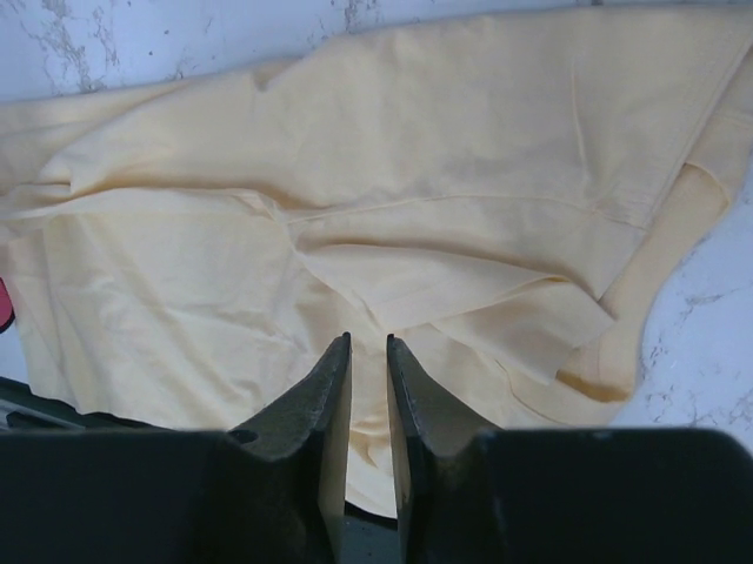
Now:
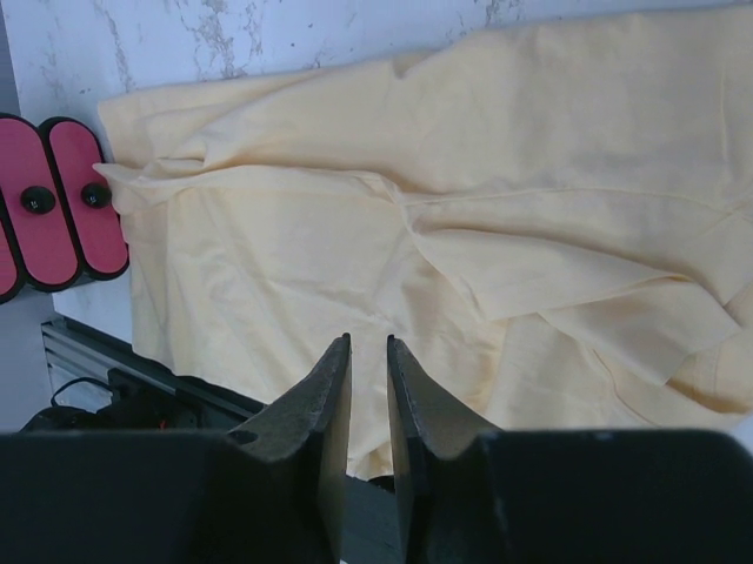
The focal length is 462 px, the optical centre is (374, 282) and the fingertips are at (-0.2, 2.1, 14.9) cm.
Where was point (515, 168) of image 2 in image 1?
[392, 178]
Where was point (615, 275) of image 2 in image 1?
[499, 280]
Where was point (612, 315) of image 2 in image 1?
[500, 319]
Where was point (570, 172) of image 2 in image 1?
[444, 179]
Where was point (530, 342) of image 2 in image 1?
[426, 351]
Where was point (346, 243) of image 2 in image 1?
[237, 263]
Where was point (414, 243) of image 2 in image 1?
[301, 261]
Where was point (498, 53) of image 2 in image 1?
[358, 60]
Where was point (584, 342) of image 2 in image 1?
[476, 347]
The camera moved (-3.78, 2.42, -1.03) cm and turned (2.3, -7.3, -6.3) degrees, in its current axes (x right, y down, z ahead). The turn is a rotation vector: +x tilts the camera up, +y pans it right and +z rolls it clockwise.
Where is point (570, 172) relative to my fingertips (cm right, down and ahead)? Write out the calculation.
Match in image 1: (444, 179)
Lens distortion: small
Without the rotation = (444, 179) rotated by (-2.3, 7.3, 6.3) degrees = (515, 207)
Parallax in x = 515 - 570 = -55 px
Pixels from centre = 515 - 374 = 141 px
Depth = (focal length · move right - pixels from centre · move ahead) / parallax = (462 · (-3.78) - 141 · (-1.03)) / (-55) = (-1746.36 - (-145.23)) / (-55) = -1601.13 / (-55) = 29.1 cm
Right of the camera ≈ 12.5 cm
Down from the camera ≈ -7.0 cm
Offset = (right, down, depth) - fingertips = (12.5, -7.0, 29.1) - (-0.2, 2.1, 14.9) = (12.7, -9.1, 14.2) cm
Between the fingers? no
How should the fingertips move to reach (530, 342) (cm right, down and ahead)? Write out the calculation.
Match in image 1: (426, 351)
Lens distortion: small
Without the rotation = (426, 351) rotated by (-2.3, 7.3, 6.3) degrees = (478, 381)
Parallax in x = 478 - 530 = -52 px
Pixels from centre = 478 - 374 = 104 px
Depth = (focal length · move right - pixels from centre · move ahead) / parallax = (462 · (-3.78) - 104 · (-1.03)) / (-52) = (-1746.36 - (-107.12)) / (-52) = -1639.24 / (-52) = 31.5 cm
Right of the camera = (x - centre x) · depth / focal length = (530 - 374) · 31.5 / 462 = 10.6 cm
Down from the camera = (y - centre y) · depth / focal length = (342 - 282) · 31.5 / 462 = 4.1 cm
Offset = (right, down, depth) - fingertips = (10.6, 4.1, 31.5) - (-0.2, 2.1, 14.9) = (10.8, 2.0, 16.6) cm
Between the fingers? no
